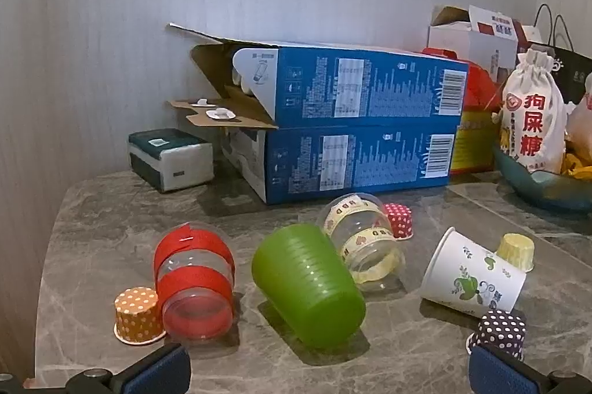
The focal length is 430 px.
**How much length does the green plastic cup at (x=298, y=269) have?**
101 millimeters

